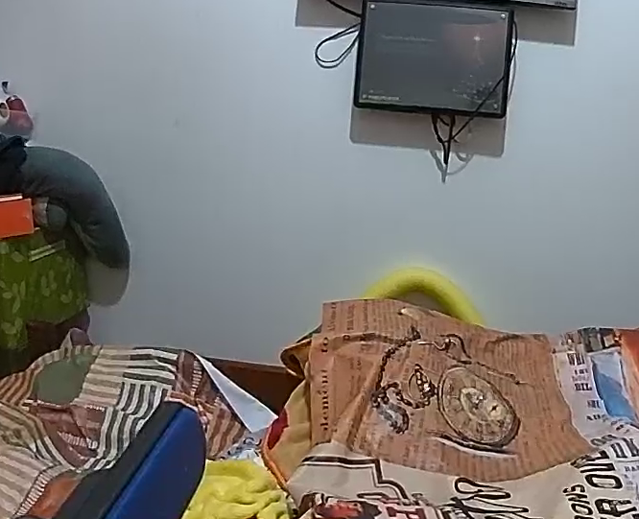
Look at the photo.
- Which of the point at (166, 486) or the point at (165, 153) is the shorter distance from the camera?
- Closer: the point at (166, 486)
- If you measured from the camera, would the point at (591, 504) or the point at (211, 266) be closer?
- The point at (591, 504) is closer to the camera.
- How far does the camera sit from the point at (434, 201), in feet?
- Roughly 5.2 feet.
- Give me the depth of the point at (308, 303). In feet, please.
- 5.7 feet.
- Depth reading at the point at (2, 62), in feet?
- It's 5.9 feet away.
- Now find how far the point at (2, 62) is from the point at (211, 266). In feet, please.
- About 3.5 feet, straight-line.
